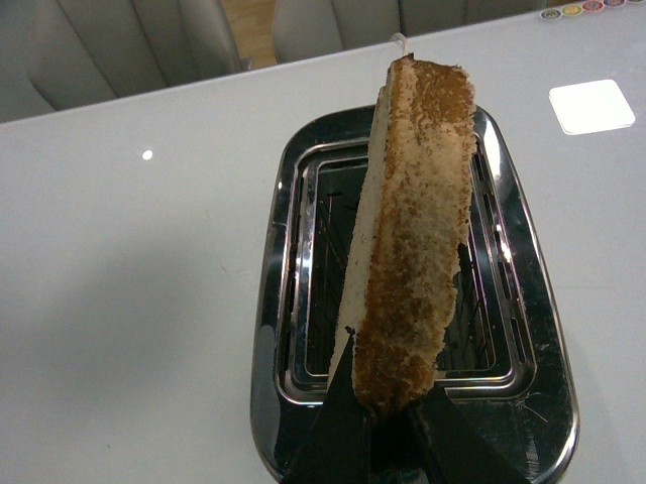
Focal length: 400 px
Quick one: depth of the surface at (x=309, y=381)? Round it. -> 19 centimeters.
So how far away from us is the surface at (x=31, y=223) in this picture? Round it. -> 59 centimeters.
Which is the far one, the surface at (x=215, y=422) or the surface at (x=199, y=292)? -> The surface at (x=199, y=292).
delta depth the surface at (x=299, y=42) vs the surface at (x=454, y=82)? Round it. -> 63 centimeters.
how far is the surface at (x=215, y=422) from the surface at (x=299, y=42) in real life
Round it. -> 63 centimeters.
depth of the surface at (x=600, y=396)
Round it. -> 33 centimeters.
